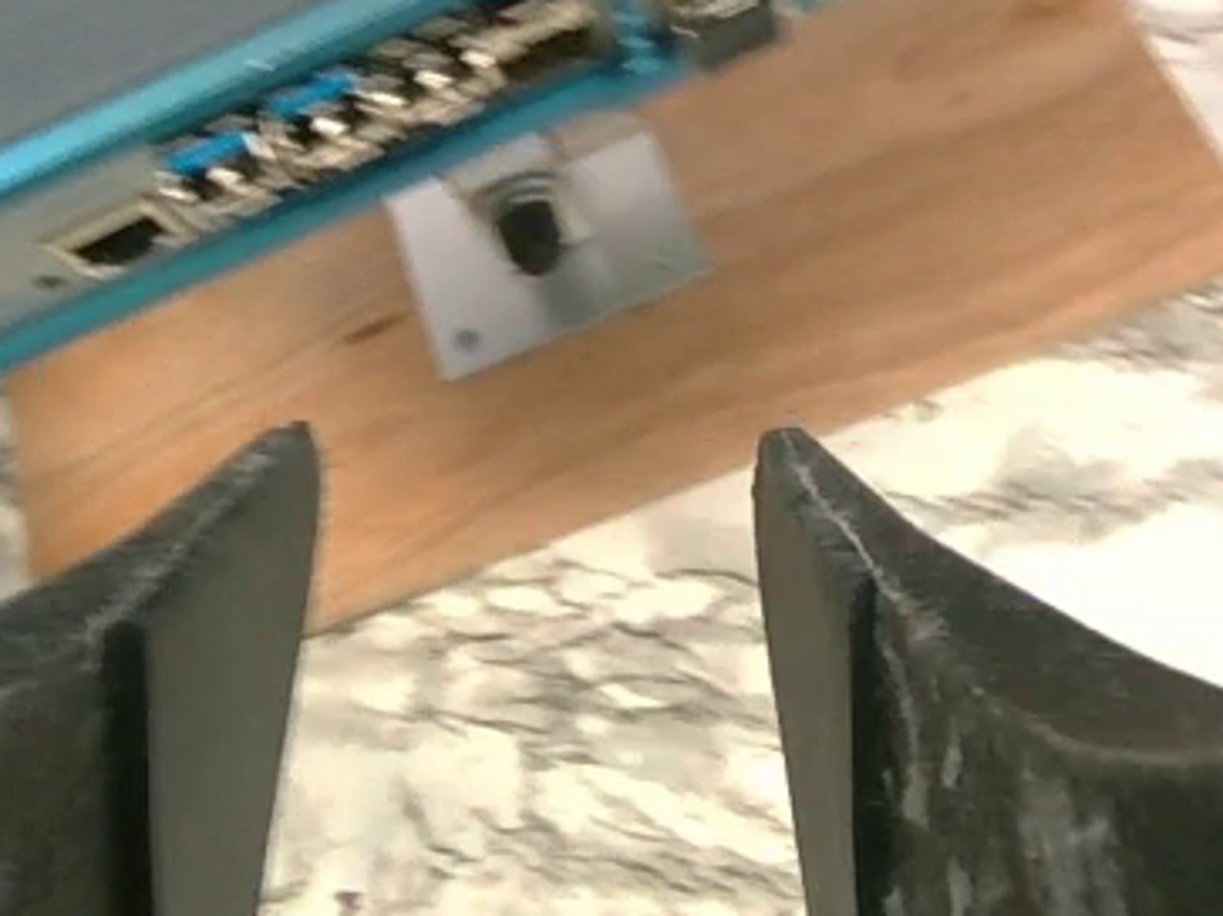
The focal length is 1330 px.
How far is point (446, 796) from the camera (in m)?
0.425
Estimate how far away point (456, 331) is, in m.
0.472
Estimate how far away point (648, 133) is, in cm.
48.6
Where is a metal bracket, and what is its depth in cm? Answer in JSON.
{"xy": [631, 247], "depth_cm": 46.8}
